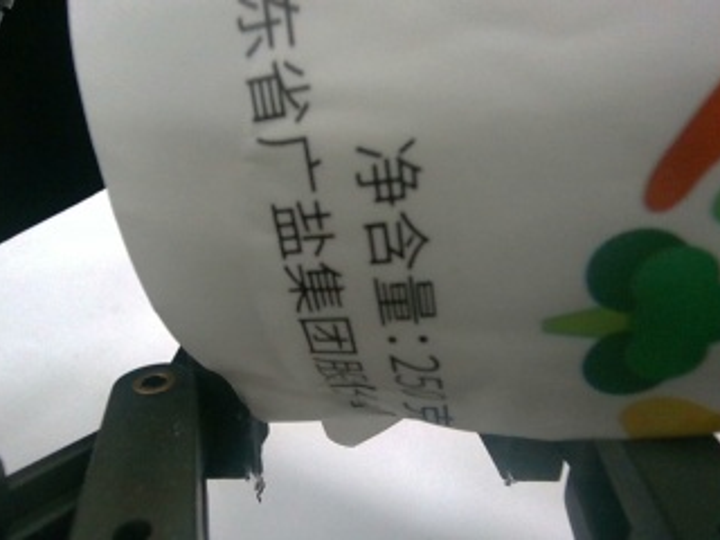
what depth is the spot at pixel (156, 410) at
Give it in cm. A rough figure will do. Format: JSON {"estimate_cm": 7}
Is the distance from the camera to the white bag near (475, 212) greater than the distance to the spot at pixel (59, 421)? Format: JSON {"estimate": false}
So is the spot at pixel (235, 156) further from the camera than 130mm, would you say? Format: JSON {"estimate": false}
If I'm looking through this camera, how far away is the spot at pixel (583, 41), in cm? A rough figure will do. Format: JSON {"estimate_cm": 4}
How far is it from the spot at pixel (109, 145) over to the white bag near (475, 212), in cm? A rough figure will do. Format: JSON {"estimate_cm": 4}
